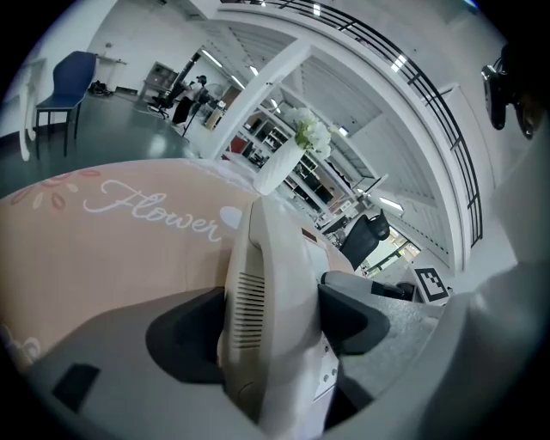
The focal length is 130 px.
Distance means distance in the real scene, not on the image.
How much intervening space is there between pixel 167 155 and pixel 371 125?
3.38 metres

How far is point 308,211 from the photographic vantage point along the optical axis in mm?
2492

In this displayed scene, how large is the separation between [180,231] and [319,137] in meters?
0.32

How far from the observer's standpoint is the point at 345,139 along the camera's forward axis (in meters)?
1.35

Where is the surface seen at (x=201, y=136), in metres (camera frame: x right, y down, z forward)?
(-2.134, -2.525, 3.188)

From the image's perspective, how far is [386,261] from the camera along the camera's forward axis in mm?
3442

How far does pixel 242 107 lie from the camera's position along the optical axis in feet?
4.58

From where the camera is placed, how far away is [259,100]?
4.676ft

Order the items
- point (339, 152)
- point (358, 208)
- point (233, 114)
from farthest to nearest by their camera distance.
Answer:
1. point (358, 208)
2. point (339, 152)
3. point (233, 114)

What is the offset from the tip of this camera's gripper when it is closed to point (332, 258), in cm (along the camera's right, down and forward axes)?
(21.1, 8.6, 33.6)

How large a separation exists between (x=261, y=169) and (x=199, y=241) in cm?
28.4

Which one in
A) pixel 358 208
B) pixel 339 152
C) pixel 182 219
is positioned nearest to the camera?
pixel 182 219

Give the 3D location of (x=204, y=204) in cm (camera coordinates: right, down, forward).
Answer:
(-10.6, -2.4, 18.8)

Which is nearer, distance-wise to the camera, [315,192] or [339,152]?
[339,152]

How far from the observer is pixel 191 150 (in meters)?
1.84

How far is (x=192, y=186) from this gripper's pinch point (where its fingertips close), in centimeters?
20.0

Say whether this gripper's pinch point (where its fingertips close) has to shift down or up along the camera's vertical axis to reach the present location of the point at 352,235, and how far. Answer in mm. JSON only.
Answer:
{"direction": "down", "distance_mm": 57}

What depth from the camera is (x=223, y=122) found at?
152.9 centimetres

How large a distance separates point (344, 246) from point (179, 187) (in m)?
0.98

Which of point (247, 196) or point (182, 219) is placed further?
point (247, 196)

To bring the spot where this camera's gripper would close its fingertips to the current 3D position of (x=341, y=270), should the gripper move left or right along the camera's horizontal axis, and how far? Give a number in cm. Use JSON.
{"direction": "right", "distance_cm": 24.7}

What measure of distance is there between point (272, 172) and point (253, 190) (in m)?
0.08

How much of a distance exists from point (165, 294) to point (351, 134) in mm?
4240

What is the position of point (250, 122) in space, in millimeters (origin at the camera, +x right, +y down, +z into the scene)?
(-1168, -5104, 5750)

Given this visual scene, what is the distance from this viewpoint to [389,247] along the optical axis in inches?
143.50

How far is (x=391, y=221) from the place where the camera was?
13.084ft

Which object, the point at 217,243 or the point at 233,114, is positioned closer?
the point at 217,243
